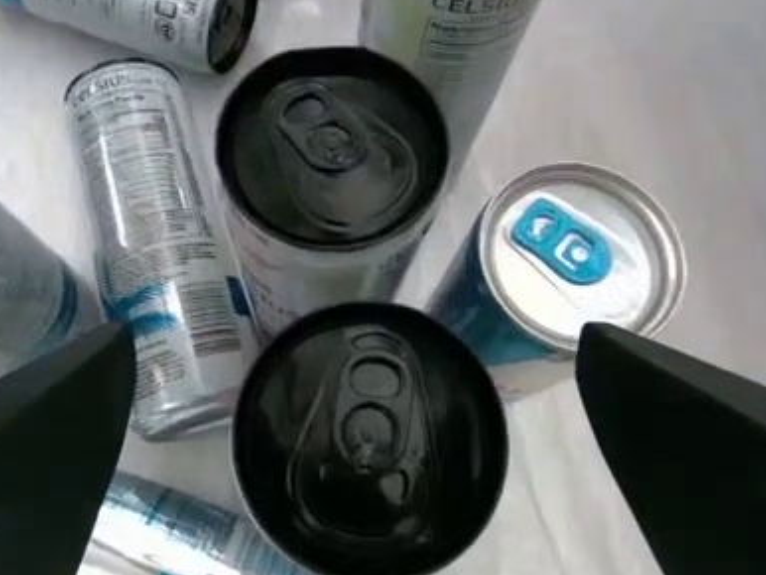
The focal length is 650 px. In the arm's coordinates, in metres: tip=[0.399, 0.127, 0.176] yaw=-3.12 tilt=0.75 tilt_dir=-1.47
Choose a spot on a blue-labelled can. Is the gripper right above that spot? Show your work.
Blue-labelled can: pixel (570, 260)
Spot straight below the gripper: (362, 385)
Offset right in the picture ≈ 0.054 m
Offset up in the picture ≈ 0.034 m
Picture right, in the arm's axes = (cos(yaw), sin(yaw)) = (cos(-3.12), sin(-3.12)) = (-1.000, -0.022)
Picture up, in the arm's axes = (-sin(yaw), cos(yaw)) = (0.022, -1.000)
Move = offset right * picture right + offset up * picture up = 0.054 * (-1.000, -0.022) + 0.034 * (0.022, -1.000) = (-0.053, -0.035) m
New position = tip + move = (0.399, 0.127) + (-0.053, -0.035) = (0.346, 0.092) m
Distance to move = sqrt((-0.053)^2 + (-0.035)^2) = 0.064 m
Lined up (within 0.02 m)? 0.064 >= 0.02, so no
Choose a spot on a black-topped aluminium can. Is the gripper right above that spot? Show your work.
Black-topped aluminium can: pixel (332, 139)
Spot straight below the gripper: (362, 385)
Offset right in the picture ≈ -0.005 m
Offset up in the picture ≈ 0.056 m
Picture right, in the arm's axes = (cos(yaw), sin(yaw)) = (cos(-3.12), sin(-3.12)) = (-1.000, -0.022)
Picture up, in the arm's axes = (-sin(yaw), cos(yaw)) = (0.022, -1.000)
Move = offset right * picture right + offset up * picture up = -0.005 * (-1.000, -0.022) + 0.056 * (0.022, -1.000) = (0.006, -0.056) m
New position = tip + move = (0.399, 0.127) + (0.006, -0.056) = (0.405, 0.071) m
Distance to move = sqrt(0.006^2 + (-0.056)^2) = 0.056 m
Lined up (within 0.02 m)? 0.056 >= 0.02, so no
